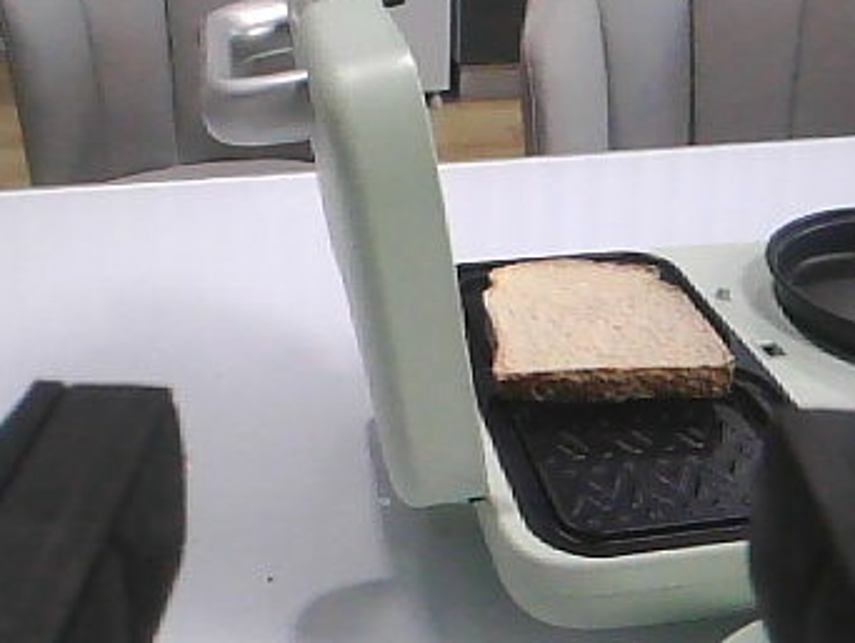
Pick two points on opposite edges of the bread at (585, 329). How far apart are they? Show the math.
Actual size ≈ 10.2 cm
Edge pixels: (491, 329), (713, 329)
Size in pixels = 713 - 491 = 222 px
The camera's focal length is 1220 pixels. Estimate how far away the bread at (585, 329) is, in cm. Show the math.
Depth = focal length * actual size / size in pixels = 1220 * 10.2 / 222 = 56.1 cm
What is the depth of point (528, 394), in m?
0.525
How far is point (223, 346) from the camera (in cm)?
69.9
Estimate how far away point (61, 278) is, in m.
0.776
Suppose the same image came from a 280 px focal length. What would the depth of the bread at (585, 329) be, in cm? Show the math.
Depth = focal length * actual size / size in pixels = 280 * 10.2 / 222 = 12.9 cm
